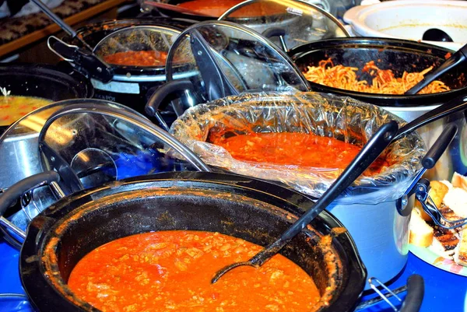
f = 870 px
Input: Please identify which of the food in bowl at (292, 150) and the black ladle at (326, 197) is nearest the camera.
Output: The black ladle.
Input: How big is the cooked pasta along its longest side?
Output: 0.25 meters.
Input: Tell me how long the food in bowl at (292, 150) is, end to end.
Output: 0.27 meters.
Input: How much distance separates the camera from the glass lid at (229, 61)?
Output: 1.42 meters.
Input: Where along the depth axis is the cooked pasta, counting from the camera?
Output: 1.53 meters.
